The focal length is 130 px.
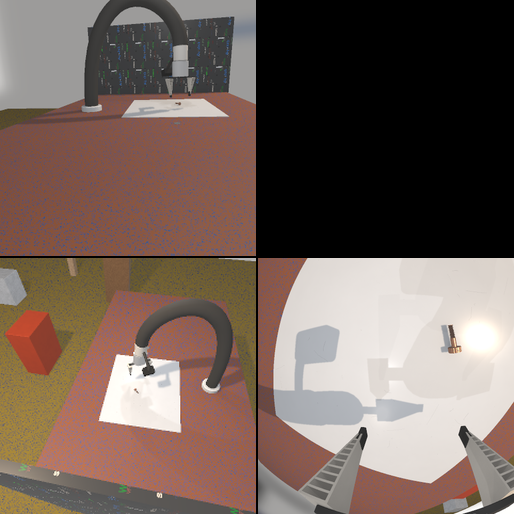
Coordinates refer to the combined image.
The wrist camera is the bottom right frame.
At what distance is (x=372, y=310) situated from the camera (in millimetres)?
120

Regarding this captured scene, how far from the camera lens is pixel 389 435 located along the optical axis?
17.9 cm

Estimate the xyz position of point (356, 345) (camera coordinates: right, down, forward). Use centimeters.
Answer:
(-3.3, -4.5, 13.6)

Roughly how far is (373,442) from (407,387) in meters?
0.104

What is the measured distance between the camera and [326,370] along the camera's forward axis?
0.501 ft

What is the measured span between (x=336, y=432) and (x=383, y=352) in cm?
14.8

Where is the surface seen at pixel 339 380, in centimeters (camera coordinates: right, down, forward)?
(-5.8, -0.7, 15.5)

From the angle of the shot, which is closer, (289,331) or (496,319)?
(496,319)

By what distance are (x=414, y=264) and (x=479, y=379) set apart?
15.7cm

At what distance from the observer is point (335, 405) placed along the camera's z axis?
171 mm

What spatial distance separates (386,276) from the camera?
0.103 metres

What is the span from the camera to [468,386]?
136mm

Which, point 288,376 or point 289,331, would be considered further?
point 288,376

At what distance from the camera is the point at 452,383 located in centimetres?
13.8

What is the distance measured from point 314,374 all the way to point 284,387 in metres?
0.081

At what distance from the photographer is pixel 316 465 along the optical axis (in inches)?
10.28
